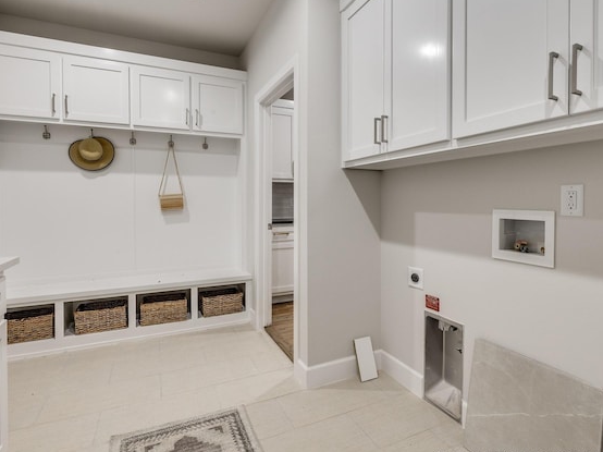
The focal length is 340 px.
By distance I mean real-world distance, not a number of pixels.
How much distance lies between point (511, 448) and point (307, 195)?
5.12 feet

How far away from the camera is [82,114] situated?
2.83 m

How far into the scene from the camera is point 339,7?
213 cm

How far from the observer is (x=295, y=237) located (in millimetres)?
2300

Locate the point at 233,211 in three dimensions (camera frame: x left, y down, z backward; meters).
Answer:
(0.72, -0.16, -3.68)

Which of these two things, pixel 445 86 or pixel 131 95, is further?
pixel 131 95

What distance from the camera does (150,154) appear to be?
334 centimetres

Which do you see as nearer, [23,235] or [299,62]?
[299,62]

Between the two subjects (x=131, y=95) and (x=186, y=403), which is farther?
(x=131, y=95)

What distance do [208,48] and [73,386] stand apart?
3109 mm

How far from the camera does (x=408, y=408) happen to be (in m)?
1.95

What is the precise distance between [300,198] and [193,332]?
176cm

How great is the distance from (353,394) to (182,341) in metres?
1.58

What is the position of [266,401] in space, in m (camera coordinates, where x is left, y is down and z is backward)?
(0.21, 1.03, -2.08)

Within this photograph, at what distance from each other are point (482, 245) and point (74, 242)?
3.25 m

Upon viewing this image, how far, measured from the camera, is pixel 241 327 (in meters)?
3.28

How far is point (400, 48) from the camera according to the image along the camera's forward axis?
1.66 metres

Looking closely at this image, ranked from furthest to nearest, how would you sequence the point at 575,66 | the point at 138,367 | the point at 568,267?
the point at 138,367 → the point at 568,267 → the point at 575,66

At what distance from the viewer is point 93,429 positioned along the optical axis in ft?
6.10

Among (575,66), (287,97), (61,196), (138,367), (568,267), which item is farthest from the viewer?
(287,97)

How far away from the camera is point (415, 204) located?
2.08 metres

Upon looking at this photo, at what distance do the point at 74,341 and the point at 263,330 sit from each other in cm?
150

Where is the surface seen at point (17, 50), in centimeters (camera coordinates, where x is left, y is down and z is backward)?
(215, -134, -263)
